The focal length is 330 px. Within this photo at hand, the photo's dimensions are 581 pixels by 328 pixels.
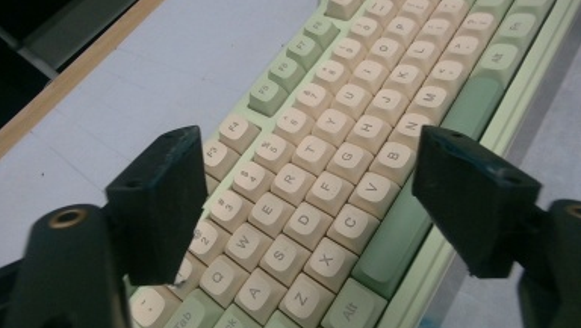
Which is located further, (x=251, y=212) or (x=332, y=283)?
(x=251, y=212)

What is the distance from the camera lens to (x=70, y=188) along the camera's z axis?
262 millimetres

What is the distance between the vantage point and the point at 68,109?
324 mm

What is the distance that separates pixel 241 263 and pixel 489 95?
14.1cm

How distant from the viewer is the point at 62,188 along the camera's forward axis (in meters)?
0.265

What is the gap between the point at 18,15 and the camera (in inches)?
48.46

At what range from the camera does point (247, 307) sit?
0.447 ft

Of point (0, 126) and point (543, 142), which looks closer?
point (543, 142)

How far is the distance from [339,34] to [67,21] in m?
1.564

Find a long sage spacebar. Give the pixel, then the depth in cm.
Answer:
[395,238], 13.4 cm

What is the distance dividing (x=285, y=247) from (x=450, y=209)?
0.075 m

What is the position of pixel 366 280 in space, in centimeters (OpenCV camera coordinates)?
(3.1, 4.7, 13.0)

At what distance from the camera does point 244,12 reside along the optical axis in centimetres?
31.4

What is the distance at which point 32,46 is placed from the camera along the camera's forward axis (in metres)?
1.289

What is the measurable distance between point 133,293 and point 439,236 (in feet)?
0.471

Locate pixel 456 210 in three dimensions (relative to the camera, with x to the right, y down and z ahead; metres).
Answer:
(0.046, 0.013, 0.089)

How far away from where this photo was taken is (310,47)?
19.9cm

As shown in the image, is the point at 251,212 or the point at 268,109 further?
the point at 268,109
